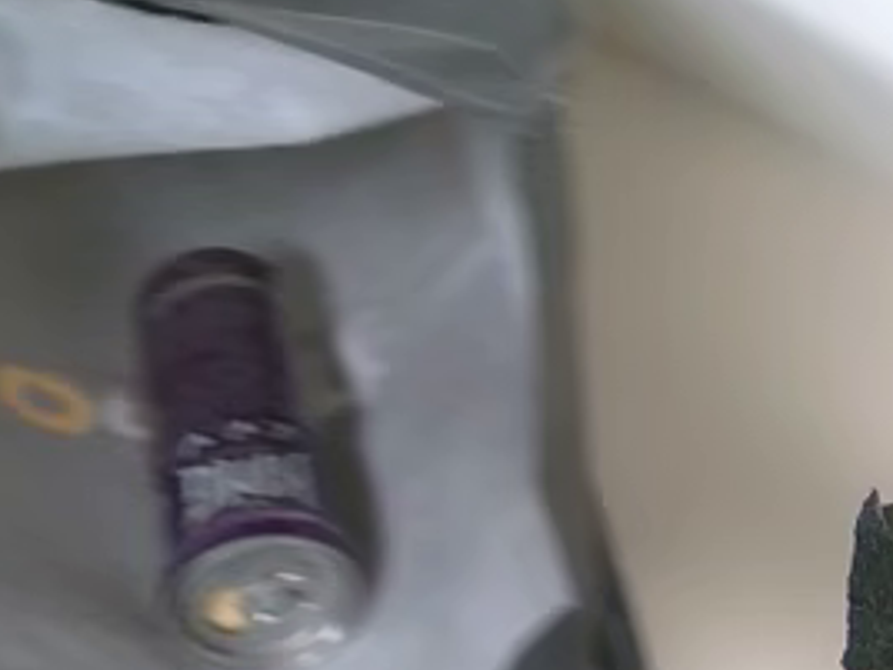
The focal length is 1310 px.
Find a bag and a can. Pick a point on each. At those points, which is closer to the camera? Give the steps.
Bag: pixel (254, 21), depth ≈ 25.7 cm
Can: pixel (264, 578), depth ≈ 36.3 cm
Depths: 25.7 < 36.3
Closer: bag
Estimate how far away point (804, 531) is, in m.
0.441
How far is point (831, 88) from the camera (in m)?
0.499
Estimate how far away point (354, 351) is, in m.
0.438
